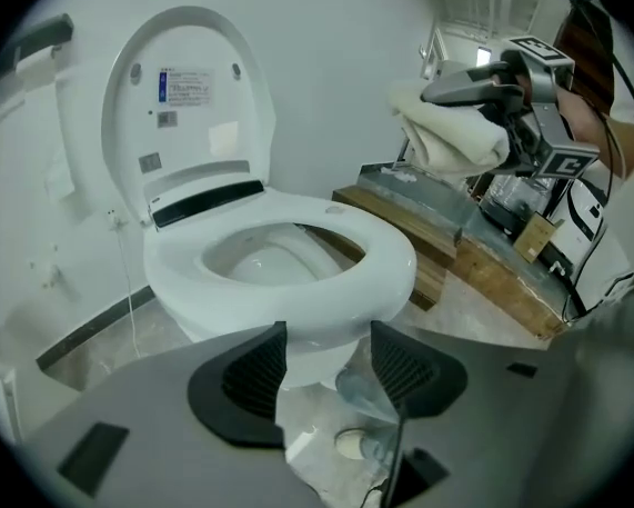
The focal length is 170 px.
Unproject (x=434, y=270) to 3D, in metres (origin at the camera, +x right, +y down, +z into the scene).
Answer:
(0.750, 0.115, 0.932)

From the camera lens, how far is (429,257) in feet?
3.322

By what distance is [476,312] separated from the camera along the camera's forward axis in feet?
2.791

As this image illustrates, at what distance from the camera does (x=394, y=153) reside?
5.854 ft

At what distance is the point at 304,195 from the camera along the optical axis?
1079 mm

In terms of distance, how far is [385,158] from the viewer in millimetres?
1658

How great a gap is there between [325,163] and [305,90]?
19.16 inches

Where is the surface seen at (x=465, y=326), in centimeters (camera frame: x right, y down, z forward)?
(90.5, 46.1, 77.6)

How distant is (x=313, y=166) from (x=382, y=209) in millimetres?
606

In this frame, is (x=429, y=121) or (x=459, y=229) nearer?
(x=429, y=121)

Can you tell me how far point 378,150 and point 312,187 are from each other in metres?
0.927

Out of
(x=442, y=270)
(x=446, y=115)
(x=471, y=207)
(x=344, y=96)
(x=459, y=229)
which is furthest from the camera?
(x=471, y=207)

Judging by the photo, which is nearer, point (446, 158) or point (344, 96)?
point (446, 158)

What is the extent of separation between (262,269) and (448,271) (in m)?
1.345

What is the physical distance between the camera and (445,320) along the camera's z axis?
2.614ft

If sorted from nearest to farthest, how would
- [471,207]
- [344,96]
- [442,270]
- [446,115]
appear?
[446,115] < [344,96] < [442,270] < [471,207]

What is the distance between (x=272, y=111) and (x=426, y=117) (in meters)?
0.441

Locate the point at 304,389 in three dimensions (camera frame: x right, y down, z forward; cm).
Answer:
(-4.9, 48.9, 51.7)

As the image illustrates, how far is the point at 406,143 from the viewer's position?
1.923 m

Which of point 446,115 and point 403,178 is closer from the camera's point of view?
point 446,115

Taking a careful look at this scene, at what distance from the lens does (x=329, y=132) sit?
0.889m

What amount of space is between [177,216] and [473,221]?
205.3cm

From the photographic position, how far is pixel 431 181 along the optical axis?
2.016 meters
